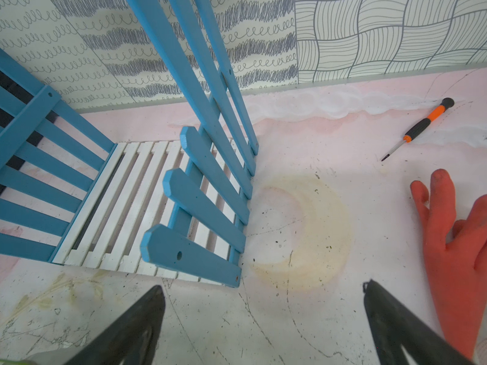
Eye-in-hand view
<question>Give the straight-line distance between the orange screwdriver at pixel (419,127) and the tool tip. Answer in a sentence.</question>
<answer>From the fingertips, the distance to the orange screwdriver at pixel (419,127) comes to 32.8 cm.</answer>
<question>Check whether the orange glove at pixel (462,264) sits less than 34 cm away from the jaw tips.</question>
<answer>Yes</answer>
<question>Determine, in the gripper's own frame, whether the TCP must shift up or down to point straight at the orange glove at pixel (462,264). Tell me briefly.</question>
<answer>It's down in the gripper's frame.</answer>
